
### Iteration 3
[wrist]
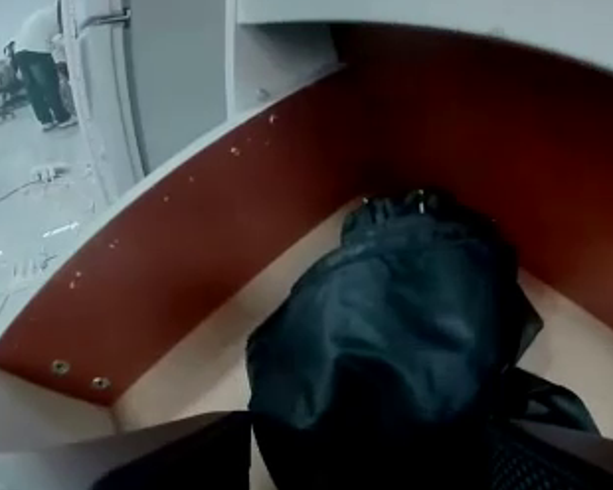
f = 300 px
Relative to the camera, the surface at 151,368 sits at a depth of 184 mm.

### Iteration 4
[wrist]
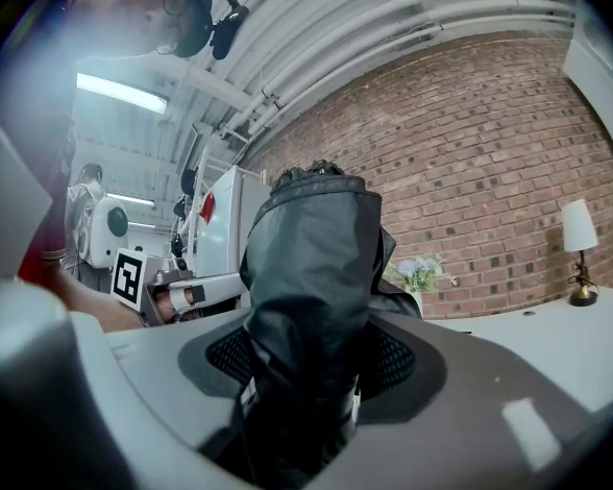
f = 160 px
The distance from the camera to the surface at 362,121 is 885 mm.
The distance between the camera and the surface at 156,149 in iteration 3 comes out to 485 mm.
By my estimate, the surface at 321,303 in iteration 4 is 74 mm from the camera.
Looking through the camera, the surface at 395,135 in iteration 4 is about 737 mm away.
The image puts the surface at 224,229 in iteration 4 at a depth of 634 mm.
